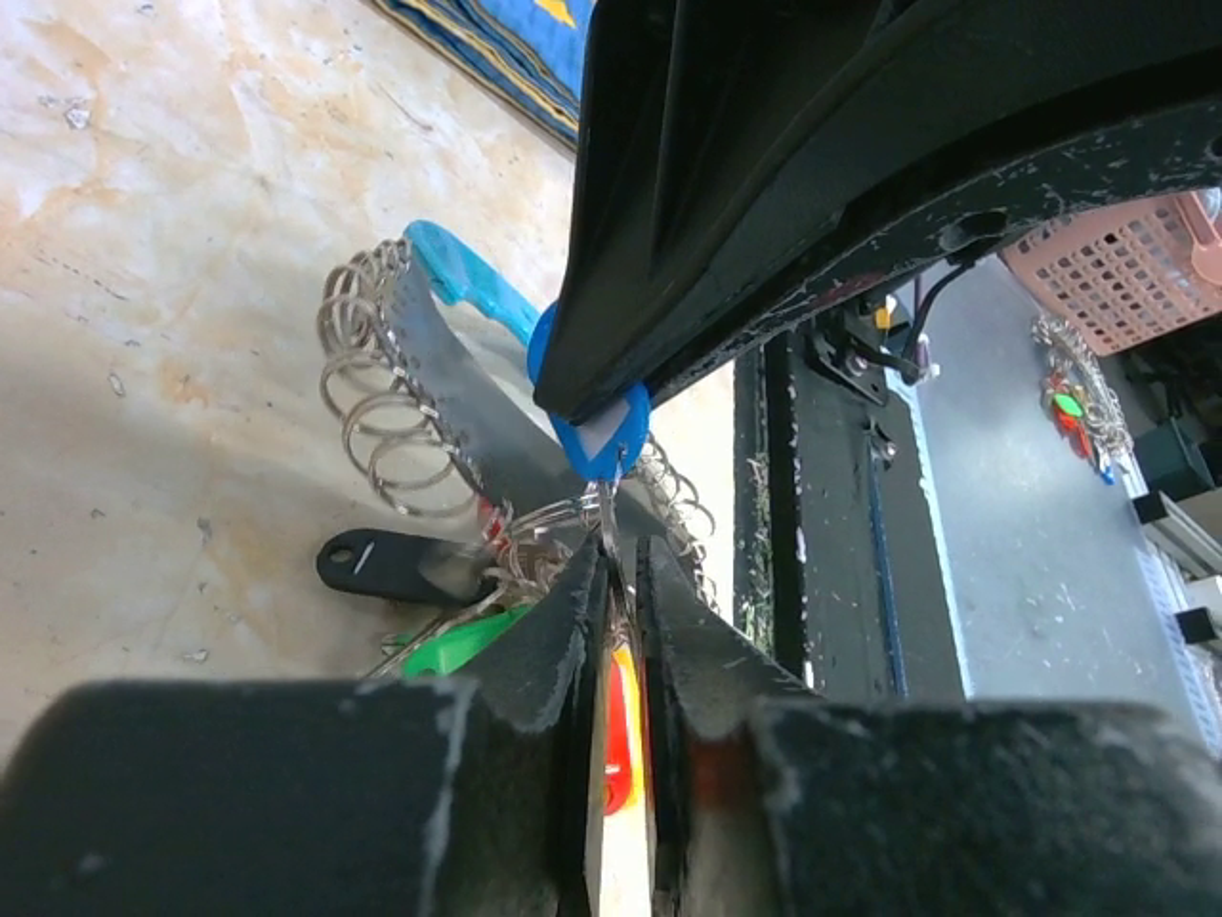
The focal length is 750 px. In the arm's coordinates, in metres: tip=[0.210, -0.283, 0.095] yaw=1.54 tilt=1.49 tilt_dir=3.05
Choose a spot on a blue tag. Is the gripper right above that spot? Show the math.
Blue tag: at (604, 447)
Spot straight below the gripper: (450, 670)
Gap right in the image ≈ -0.014 m (measured in the arm's xy plane; from this camera angle, the point appears right of the landing spot)
Gap up in the image ≈ 0.013 m
Image right, in the arm's axes = (cos(yaw), sin(yaw)) = (cos(1.54), sin(1.54)) = (0.031, 1.000)
Image up, in the arm's axes = (-sin(yaw), cos(yaw)) = (-1.000, 0.031)
Move = gap right * image right + gap up * image up = -0.014 * (0.031, 1.000) + 0.013 * (-1.000, 0.031) = (-0.013, -0.014) m
Target = tip + move = (0.210, -0.283) + (-0.013, -0.014) = (0.197, -0.297) m
Distance to move = sqrt((-0.013)^2 + (-0.014)^2) = 0.019 m
Lined up (within 0.02 m)? 0.019 < 0.02, so yes
